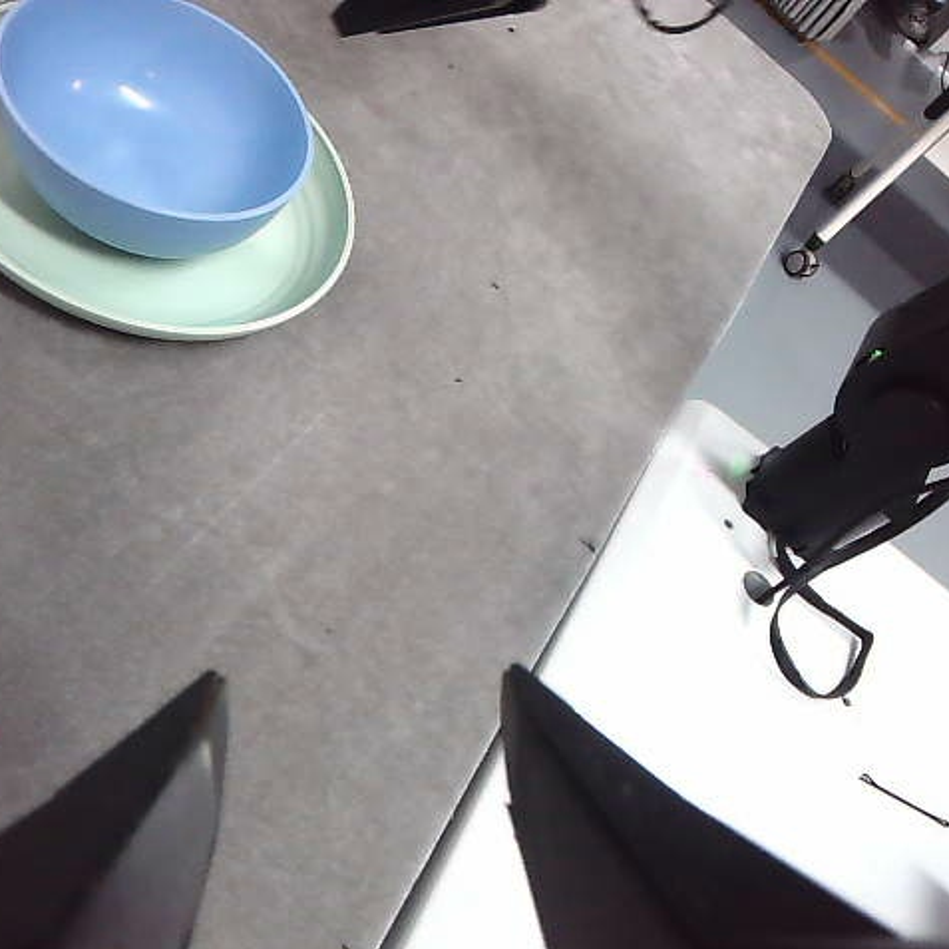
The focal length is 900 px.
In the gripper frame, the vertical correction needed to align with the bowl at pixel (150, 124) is 0.078 metres up.
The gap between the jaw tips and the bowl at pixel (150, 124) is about 0.391 metres.
